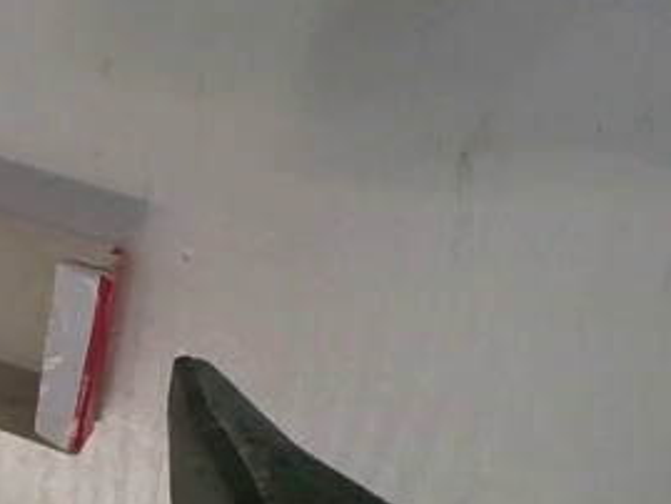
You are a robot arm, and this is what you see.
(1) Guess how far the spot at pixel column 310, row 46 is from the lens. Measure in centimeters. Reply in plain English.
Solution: In camera coordinates, the spot at pixel column 310, row 46 has a depth of 16.1 centimeters.
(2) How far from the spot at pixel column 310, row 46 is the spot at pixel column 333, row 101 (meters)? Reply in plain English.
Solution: Between the spot at pixel column 333, row 101 and the spot at pixel column 310, row 46, the distance is 0.009 meters.
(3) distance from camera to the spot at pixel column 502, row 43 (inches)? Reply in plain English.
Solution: The spot at pixel column 502, row 43 is at a depth of 6.2 inches.
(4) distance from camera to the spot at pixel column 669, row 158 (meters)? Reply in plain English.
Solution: Measured from the camera, the spot at pixel column 669, row 158 is 0.162 meters away.
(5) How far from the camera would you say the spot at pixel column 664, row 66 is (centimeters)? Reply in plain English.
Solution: The distance from the camera to the spot at pixel column 664, row 66 is 15.7 centimeters.
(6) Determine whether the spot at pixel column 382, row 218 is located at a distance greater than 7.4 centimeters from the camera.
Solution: yes
